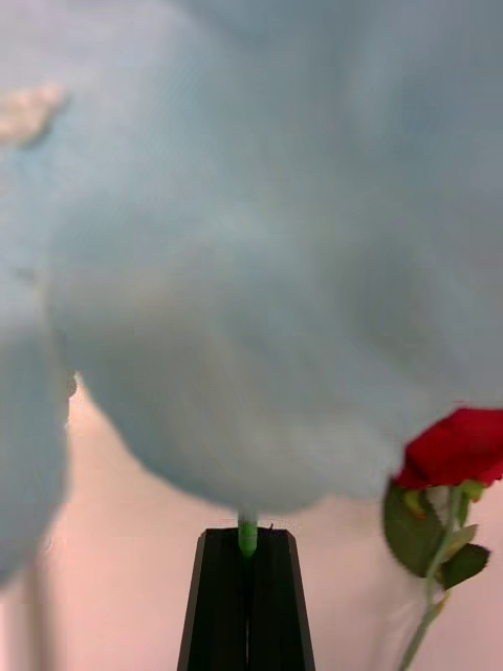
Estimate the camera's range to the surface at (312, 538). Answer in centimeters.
28.6 cm.
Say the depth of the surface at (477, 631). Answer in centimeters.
29.6 cm.
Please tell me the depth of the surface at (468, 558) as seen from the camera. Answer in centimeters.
26.3 cm.
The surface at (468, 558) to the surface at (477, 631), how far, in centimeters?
8.3 cm.
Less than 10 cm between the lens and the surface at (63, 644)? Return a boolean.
False
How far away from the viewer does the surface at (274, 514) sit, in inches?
10.6 in.
